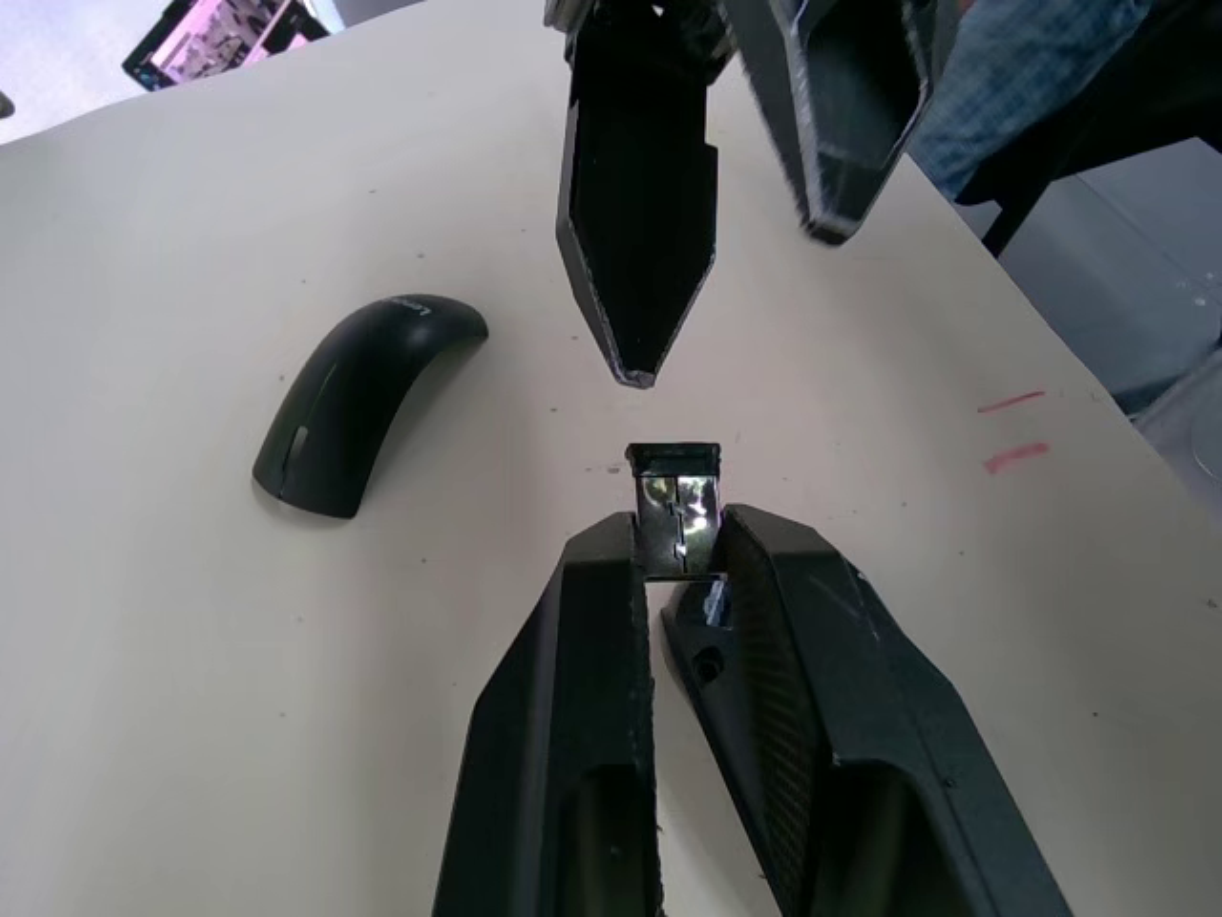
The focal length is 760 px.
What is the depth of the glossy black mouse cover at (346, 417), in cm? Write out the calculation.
Real size: about 10.1 cm
Edges: (284, 501), (435, 297)
Size in pixels = sqrt((435 - 284)^2 + (501 - 297)^2) = 254 px
Depth = focal length * real size / size in pixels = 760 * 10.1 / 254 = 30.2 cm
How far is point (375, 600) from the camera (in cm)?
25.7
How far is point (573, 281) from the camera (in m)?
0.144
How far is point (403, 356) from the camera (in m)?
0.296
